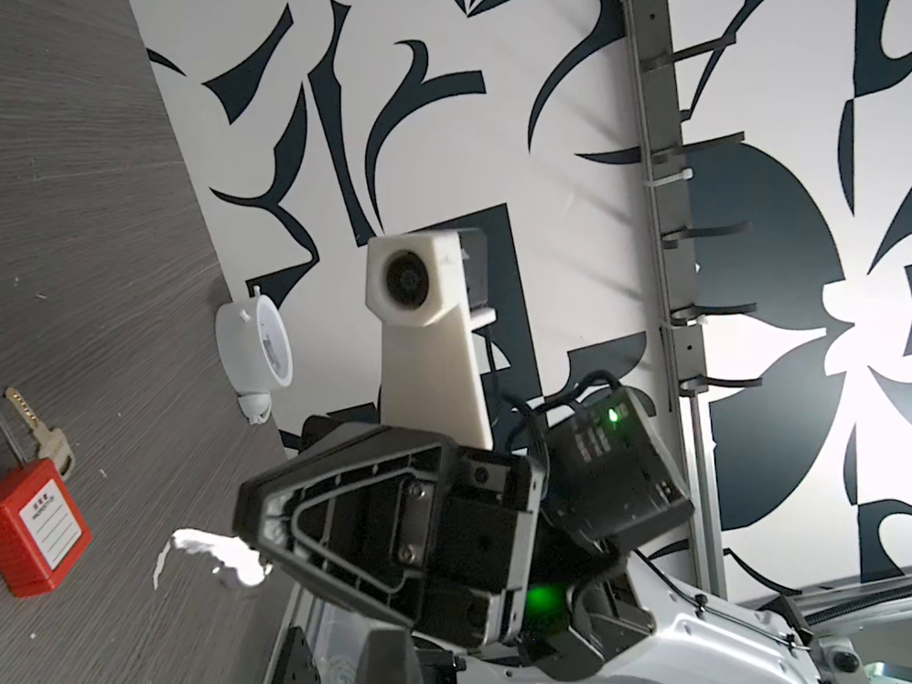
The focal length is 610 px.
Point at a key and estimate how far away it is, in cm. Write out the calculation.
Pixel: (55, 436)
Edges: (5, 394), (71, 465)
Apparent size = sqrt((71 - 5)^2 + (465 - 394)^2) = 97 px
Actual size ≈ 4.7 cm
Distance = focal length * actual size / apparent size = 610 * 4.7 / 97 = 29.6 cm
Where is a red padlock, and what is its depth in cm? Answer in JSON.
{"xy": [30, 527], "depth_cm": 26.9}
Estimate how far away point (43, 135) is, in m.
0.373
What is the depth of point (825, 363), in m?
0.668
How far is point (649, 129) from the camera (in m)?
0.578
